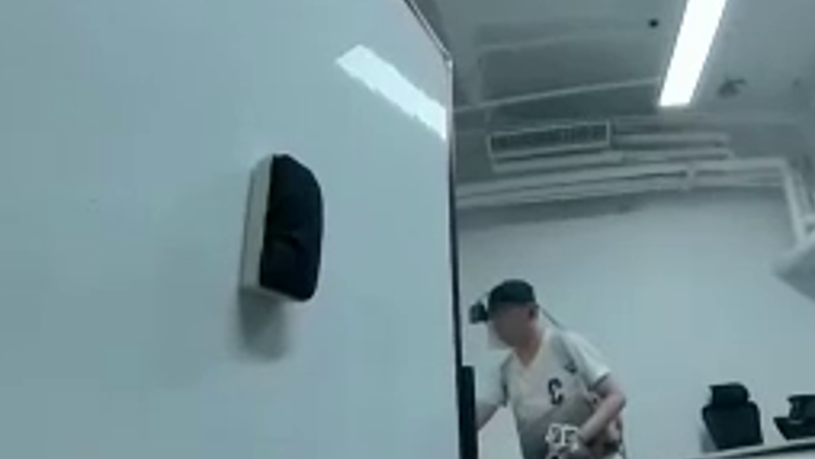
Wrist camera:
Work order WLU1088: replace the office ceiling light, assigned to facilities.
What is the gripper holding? No gripper is visible, and nothing is seen being held by one.
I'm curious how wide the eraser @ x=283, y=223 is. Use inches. 2.3 inches.
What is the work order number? WLU1088
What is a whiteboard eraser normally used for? Wiping marker off a whiteboard
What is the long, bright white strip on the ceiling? It is a ceiling light.
